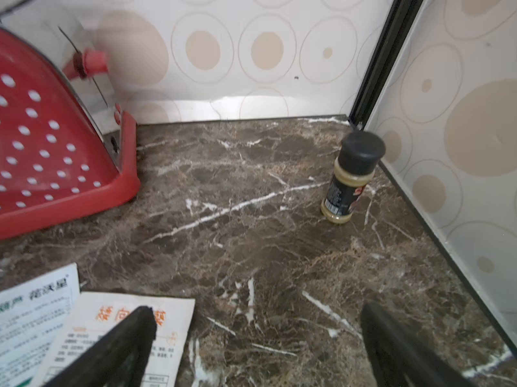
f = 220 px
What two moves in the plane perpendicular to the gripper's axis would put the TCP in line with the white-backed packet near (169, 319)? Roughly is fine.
The in-plane displacement from the gripper axis to the white-backed packet near (169, 319) amounts to 8 cm to the left and 10 cm down.

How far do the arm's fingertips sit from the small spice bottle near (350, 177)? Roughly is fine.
Distance is 17 cm.

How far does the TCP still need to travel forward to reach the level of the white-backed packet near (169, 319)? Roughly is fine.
It's 6 cm.

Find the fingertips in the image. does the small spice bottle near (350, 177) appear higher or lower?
In the image, the small spice bottle near (350, 177) appears higher than the fingertips.

